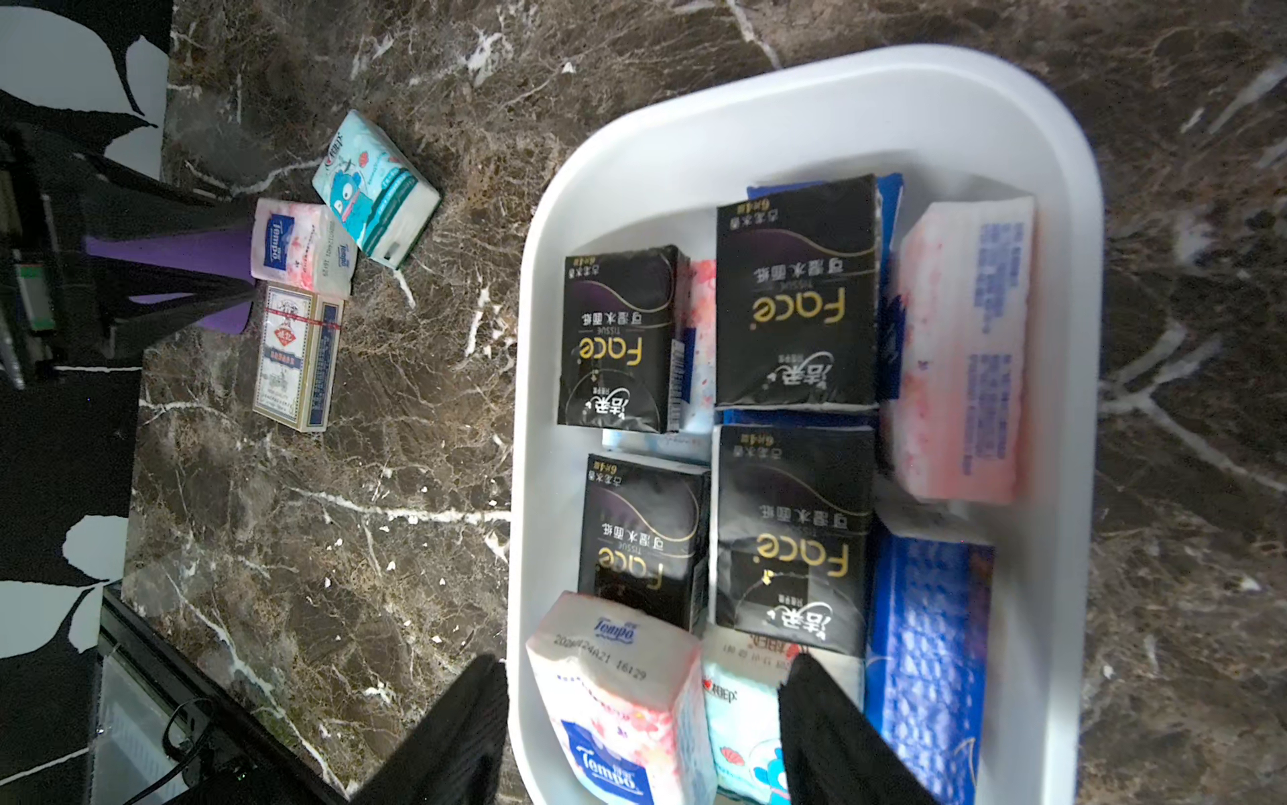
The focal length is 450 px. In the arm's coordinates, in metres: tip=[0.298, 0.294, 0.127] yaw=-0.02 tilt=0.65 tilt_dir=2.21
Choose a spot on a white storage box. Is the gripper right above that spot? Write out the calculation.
White storage box: at (945, 115)
Going straight down, the gripper lands at: (717, 585)
Gap right in the image ≈ 0.064 m
Gap up in the image ≈ 0.128 m
Image right, in the arm's axes = (cos(yaw), sin(yaw)) = (cos(-0.02), sin(-0.02)) = (1.000, -0.020)
Image up, in the arm's axes = (-sin(yaw), cos(yaw)) = (0.020, 1.000)
Move = gap right × image right + gap up × image up = 0.064 × (1.000, -0.020) + 0.128 × (0.020, 1.000) = (0.067, 0.127) m
Goal = tip + move = (0.298, 0.294) + (0.067, 0.127) = (0.365, 0.421) m
Length of the move = √(0.067² + 0.127²) = 0.144 m
Lined up (within 0.02 m)? 0.144 ≥ 0.02, so no
